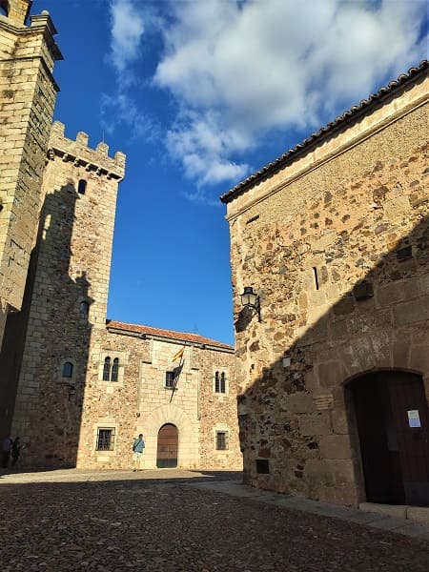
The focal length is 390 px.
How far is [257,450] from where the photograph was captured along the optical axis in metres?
7.38

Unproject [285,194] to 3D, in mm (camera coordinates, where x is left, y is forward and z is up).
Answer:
(-1490, 8125, 1910)

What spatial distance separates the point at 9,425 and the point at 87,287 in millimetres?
6739

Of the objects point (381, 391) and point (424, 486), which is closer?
point (424, 486)

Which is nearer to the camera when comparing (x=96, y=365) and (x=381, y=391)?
(x=381, y=391)

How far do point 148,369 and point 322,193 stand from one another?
546 inches

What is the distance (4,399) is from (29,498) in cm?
1199

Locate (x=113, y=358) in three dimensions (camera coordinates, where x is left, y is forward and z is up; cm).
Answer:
(471, 1812, -341)

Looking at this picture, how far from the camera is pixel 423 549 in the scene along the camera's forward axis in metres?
3.86

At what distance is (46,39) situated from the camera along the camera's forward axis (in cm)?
983

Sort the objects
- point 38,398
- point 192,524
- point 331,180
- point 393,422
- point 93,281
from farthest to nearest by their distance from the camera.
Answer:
point 93,281, point 38,398, point 331,180, point 393,422, point 192,524

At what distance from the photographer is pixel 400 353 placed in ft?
18.3

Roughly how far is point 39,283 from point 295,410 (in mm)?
14107

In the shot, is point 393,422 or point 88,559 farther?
point 393,422

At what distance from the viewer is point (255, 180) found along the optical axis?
29.0ft

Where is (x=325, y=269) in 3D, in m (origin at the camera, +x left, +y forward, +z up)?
(-1.99, 6.94, 0.30)

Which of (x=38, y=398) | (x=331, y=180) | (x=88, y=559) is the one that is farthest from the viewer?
(x=38, y=398)

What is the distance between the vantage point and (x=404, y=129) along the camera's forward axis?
20.8 ft

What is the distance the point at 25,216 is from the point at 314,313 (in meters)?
6.62

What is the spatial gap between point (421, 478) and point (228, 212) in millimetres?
6648

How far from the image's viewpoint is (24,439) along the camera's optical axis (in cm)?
1502

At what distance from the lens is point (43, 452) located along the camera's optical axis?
50.4 feet

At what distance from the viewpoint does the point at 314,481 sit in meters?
6.30
